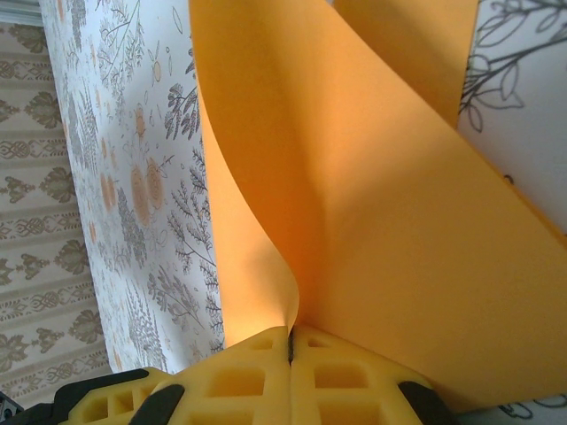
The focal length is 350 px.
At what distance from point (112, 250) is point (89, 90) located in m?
0.17

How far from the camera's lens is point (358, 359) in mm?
71

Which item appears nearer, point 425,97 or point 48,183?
point 425,97

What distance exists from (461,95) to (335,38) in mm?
27

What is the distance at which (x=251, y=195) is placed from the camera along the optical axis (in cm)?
9.1

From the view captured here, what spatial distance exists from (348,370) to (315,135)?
5.0 cm

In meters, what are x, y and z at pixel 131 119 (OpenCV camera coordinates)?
(-0.098, -0.059, 0.218)

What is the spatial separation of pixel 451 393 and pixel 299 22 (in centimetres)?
7.9

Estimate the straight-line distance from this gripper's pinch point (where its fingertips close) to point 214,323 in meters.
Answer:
0.07

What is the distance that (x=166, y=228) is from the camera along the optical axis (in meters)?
0.20

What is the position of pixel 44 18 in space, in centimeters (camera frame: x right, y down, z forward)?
(-40.7, -32.8, 57.7)

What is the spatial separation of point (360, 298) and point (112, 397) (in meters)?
0.14

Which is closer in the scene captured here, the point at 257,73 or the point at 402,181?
the point at 402,181

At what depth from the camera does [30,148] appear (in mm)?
628

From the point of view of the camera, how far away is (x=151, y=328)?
0.28 metres

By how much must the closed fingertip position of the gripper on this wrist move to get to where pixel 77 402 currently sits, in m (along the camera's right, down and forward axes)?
(-0.094, 0.049, 0.059)

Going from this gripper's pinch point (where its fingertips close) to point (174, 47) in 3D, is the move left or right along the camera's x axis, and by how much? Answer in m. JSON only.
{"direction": "left", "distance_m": 0.047}

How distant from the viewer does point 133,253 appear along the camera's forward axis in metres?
0.29

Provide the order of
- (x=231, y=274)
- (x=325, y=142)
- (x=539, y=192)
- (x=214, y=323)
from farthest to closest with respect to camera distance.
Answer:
1. (x=214, y=323)
2. (x=231, y=274)
3. (x=325, y=142)
4. (x=539, y=192)

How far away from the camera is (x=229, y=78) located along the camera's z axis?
8.9cm

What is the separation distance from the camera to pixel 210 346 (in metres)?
0.17

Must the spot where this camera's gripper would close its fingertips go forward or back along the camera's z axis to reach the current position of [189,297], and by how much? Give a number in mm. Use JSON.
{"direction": "forward", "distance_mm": 89}

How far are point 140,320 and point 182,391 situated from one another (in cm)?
28.2

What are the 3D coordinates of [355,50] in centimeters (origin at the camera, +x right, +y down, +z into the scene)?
(1.3, -3.0, 6.3)

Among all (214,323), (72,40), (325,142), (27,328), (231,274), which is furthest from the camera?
(27,328)

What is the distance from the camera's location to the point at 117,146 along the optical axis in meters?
0.27

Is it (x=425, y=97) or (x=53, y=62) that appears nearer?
(x=425, y=97)
